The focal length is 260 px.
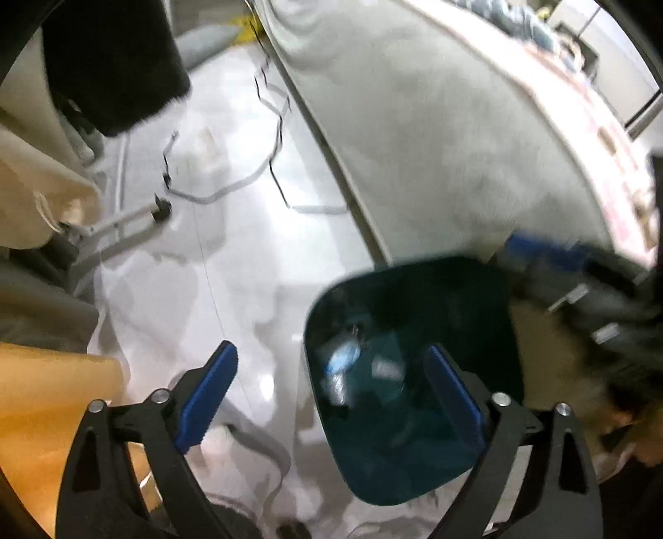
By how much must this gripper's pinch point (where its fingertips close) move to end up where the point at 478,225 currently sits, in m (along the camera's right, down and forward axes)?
(0.151, -0.085, 0.092)

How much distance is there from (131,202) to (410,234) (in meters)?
0.62

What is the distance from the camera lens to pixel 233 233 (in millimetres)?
497

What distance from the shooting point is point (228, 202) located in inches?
20.23

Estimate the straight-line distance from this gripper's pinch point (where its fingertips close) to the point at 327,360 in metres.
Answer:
0.32

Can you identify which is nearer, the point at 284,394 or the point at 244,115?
the point at 284,394

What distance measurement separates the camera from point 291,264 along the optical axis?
0.50 meters

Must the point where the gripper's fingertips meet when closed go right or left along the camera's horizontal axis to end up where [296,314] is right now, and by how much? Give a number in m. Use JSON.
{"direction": "left", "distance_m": 0.063}

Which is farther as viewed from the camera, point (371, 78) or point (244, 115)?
point (244, 115)

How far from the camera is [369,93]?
0.31 meters

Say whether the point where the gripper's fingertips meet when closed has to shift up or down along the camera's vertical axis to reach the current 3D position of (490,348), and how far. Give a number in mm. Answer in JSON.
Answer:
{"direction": "down", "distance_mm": 51}

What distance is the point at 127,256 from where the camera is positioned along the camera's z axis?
1.424 feet

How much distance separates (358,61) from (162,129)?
60.2cm

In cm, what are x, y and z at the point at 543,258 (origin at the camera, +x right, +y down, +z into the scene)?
(13.6, -1.1, 11.9)

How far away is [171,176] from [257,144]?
0.765 ft

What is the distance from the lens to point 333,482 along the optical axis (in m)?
0.40

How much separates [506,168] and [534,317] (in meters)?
0.14

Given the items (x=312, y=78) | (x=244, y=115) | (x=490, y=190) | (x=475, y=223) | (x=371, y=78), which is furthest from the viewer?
(x=244, y=115)

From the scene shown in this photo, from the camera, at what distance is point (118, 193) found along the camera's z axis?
448mm

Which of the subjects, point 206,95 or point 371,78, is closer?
point 371,78

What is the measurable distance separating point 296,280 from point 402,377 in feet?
0.92

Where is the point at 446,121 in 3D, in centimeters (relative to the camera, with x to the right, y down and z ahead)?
(12.7, -16.7, 21.9)

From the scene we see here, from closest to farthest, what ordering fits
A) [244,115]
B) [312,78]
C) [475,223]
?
[475,223] → [312,78] → [244,115]

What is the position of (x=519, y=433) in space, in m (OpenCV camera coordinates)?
(0.056, 0.047, 0.048)

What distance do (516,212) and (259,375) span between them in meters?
0.46

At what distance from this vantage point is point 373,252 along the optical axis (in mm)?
537

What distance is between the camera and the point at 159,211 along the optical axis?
44.3 centimetres
